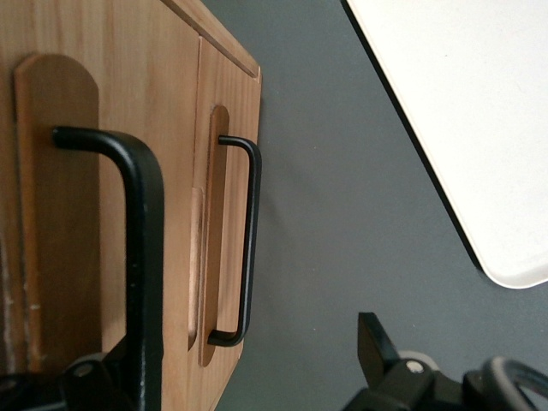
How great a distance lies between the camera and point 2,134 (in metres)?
0.092

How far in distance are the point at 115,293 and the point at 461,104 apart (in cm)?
34.3

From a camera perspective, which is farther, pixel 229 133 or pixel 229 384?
pixel 229 384

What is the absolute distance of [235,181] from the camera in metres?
0.291

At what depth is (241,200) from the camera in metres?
0.314

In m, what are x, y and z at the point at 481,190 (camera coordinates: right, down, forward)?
(0.210, -0.016, 0.337)

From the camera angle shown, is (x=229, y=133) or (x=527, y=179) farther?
(x=527, y=179)

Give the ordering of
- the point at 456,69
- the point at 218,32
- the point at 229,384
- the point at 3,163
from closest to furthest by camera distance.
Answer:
the point at 3,163 → the point at 218,32 → the point at 456,69 → the point at 229,384

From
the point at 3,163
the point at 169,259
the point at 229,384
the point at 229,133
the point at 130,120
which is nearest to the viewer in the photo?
the point at 3,163

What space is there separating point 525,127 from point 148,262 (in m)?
0.368

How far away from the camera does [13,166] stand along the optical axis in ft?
0.316

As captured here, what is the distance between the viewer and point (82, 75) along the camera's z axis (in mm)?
115

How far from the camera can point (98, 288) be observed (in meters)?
0.133

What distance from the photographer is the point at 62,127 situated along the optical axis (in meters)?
0.107

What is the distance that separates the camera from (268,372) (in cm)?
42.4

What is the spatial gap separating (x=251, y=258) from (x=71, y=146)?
0.168 meters

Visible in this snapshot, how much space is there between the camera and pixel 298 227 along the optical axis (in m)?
0.382

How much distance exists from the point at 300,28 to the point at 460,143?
8.00 inches

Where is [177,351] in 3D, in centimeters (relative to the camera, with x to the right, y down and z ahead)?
(-6.7, 9.7, 21.8)

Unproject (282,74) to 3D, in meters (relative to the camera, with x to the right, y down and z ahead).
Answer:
(0.005, -0.142, 0.355)

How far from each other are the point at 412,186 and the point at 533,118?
0.420 feet

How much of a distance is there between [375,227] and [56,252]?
12.36 inches

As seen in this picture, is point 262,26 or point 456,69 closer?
point 456,69
